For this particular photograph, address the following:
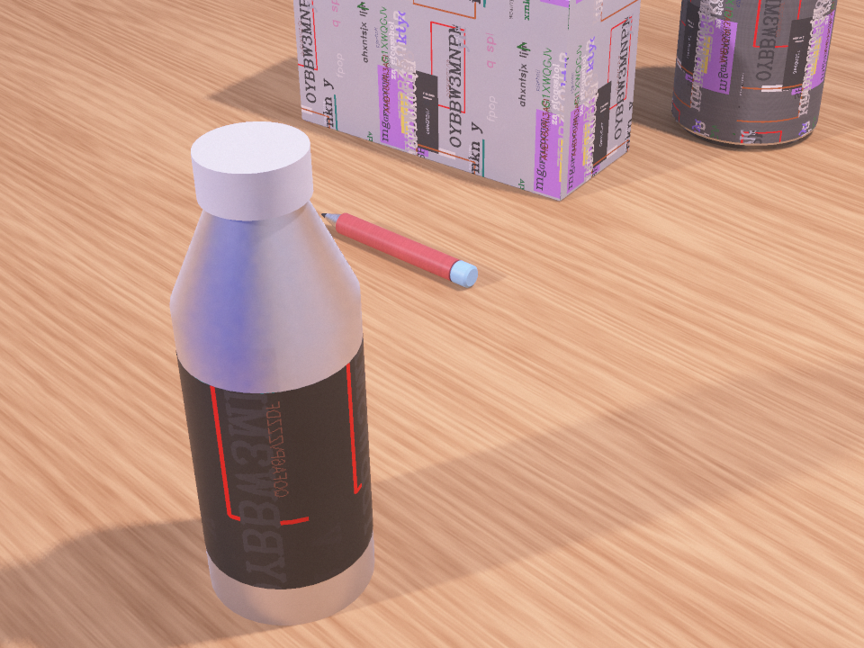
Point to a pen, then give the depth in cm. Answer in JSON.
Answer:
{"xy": [404, 248], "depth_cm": 55.4}

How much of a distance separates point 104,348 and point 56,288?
5.4cm

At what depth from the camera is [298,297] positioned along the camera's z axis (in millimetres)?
331

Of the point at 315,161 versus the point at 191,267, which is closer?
the point at 191,267

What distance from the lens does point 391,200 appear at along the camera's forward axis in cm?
60.7

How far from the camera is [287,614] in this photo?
0.383 m

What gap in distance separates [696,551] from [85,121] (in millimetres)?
422

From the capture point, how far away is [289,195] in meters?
0.323

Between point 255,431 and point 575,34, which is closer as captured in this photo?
point 255,431

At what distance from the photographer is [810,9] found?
0.606m

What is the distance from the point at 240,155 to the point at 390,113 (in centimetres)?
32.6

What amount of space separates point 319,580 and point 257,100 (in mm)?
385

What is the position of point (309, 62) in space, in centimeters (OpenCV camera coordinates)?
(-6.2, -13.3, 66.0)

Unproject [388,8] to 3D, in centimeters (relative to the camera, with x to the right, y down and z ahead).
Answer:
(-2.1, -14.9, 61.2)

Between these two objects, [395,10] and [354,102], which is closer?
[395,10]

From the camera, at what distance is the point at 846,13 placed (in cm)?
80.1

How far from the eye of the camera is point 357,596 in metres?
0.395

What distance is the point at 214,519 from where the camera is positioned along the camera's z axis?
1.223 feet
